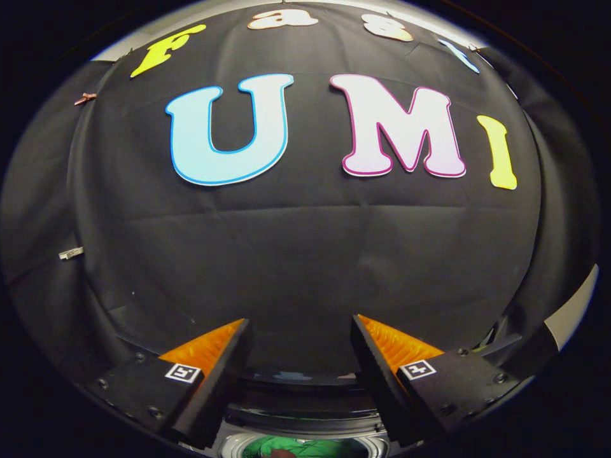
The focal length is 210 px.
range to the surface at (x=198, y=327) (m): 0.511
camera depth of the surface at (x=275, y=92) (m): 0.370
viewer distance to the surface at (x=316, y=199) (m): 0.438
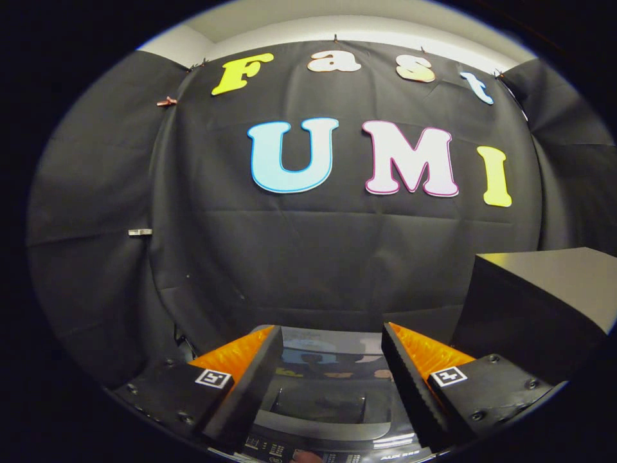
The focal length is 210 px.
range to the surface at (x=492, y=276) (m): 0.192
camera depth of the surface at (x=250, y=173) (m): 0.691
viewer distance to the surface at (x=182, y=151) (m): 0.715
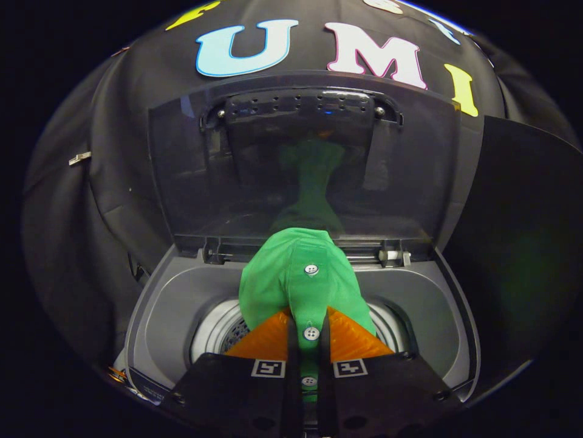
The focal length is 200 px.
range to the lid at pixel (x=404, y=176) (m): 0.184
camera depth of the washing machine at pixel (x=404, y=304) (m): 0.195
viewer distance to the surface at (x=302, y=106) (m): 0.154
